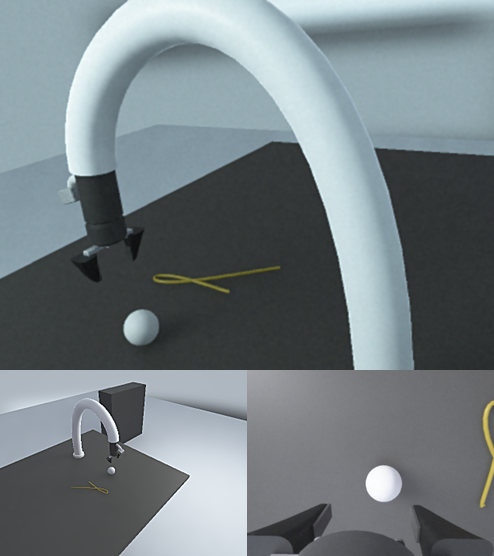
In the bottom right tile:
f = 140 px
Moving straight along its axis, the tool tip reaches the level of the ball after 7.9cm.
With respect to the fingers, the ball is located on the right.
